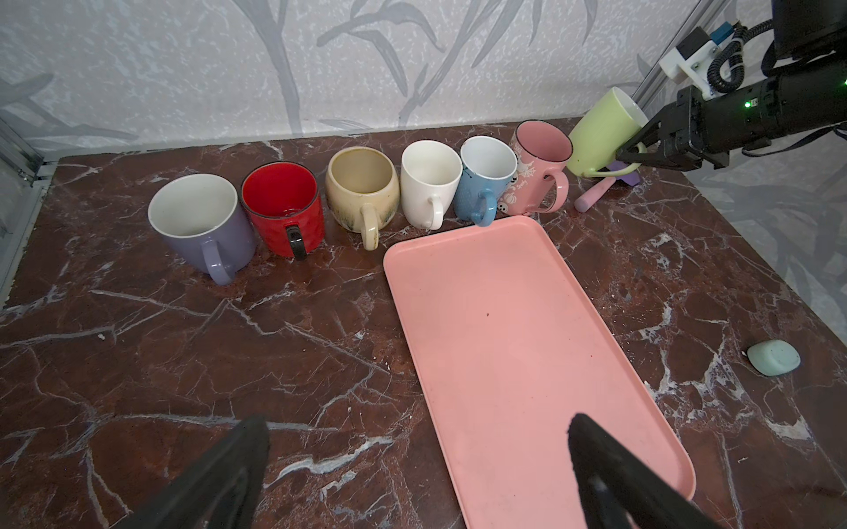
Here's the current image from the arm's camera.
Prompt: In gripper-forward terms, how far away is the pink mug at <537, 169> from the tips?
A: 655 millimeters B: 365 millimeters
Response: B

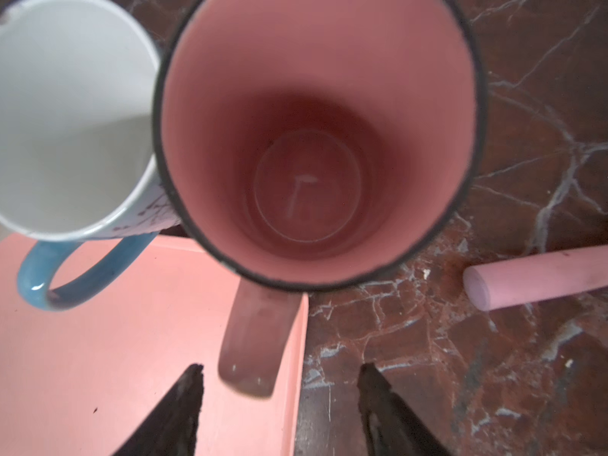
Prompt: In gripper-forward terms, how far away is the pink stick at <554, 272> from the tips?
A: 55 millimeters B: 31 millimeters
Response: A

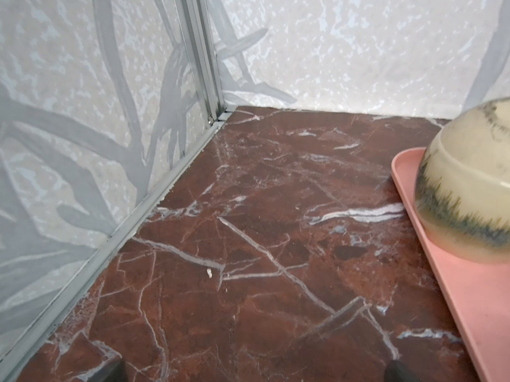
Prompt: In gripper-forward terms, how far away is the beige mug at <509, 177> from the tips?
A: 86 millimeters B: 44 millimeters
Response: A

